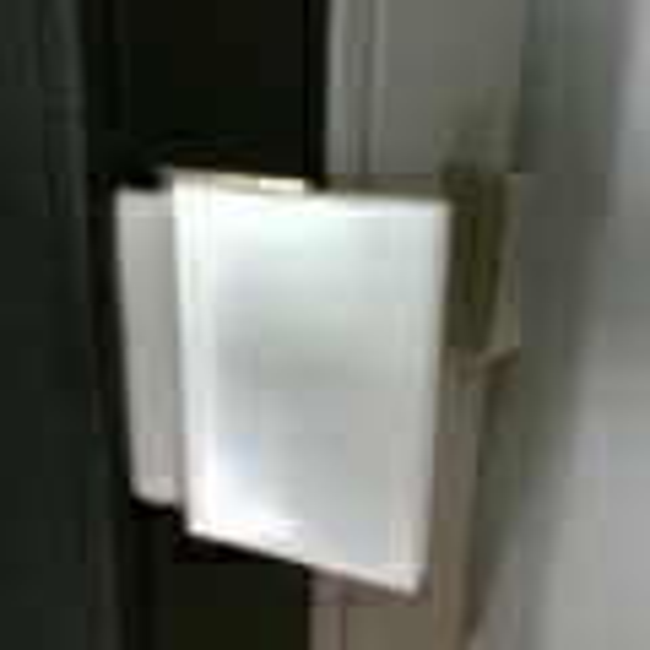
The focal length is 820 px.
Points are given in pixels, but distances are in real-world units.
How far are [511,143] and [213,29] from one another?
8.8 centimetres

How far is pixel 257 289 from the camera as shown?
0.089 meters

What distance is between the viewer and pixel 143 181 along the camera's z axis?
0.101m

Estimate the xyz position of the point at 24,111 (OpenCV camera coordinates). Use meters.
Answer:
(-0.038, -0.028, 0.097)

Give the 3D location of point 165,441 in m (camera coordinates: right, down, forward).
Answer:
(-0.024, 0.012, 0.107)

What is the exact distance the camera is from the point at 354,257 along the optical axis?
0.083 metres

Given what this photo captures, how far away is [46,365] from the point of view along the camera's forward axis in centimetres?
10.8

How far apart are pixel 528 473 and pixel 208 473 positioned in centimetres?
12.2

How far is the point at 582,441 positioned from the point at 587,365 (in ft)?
0.062

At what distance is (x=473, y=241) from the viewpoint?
6.14 inches

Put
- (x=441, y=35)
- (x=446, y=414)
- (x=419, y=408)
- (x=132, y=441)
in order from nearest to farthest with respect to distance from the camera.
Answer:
1. (x=419, y=408)
2. (x=132, y=441)
3. (x=441, y=35)
4. (x=446, y=414)

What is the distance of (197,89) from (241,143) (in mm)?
10

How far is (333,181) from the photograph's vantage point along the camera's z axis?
0.428ft

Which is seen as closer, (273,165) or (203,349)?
(203,349)

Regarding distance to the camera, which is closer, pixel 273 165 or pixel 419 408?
pixel 419 408

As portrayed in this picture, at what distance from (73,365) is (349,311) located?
41 millimetres

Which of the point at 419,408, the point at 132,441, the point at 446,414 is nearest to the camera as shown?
the point at 419,408

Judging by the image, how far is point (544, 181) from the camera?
0.599 feet

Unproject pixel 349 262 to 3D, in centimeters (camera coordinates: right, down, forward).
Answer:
(0.0, -0.9, 8.3)

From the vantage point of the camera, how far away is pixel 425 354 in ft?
0.273

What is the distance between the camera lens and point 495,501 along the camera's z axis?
213 millimetres

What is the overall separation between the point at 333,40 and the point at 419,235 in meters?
0.057
